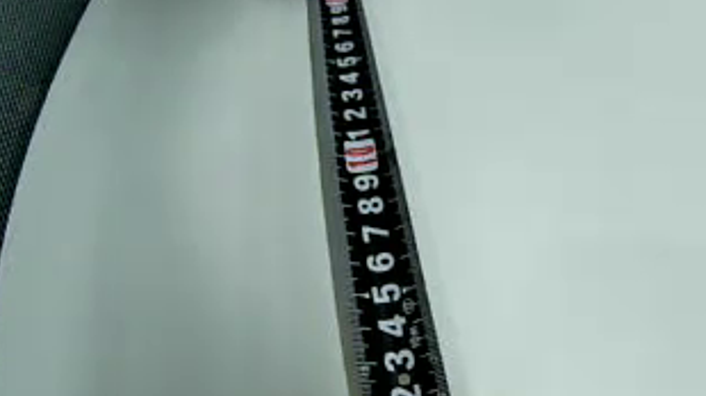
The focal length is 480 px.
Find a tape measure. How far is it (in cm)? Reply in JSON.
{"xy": [395, 353], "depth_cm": 12.9}
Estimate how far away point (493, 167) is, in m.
0.169
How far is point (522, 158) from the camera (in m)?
0.171
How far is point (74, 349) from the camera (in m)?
0.136
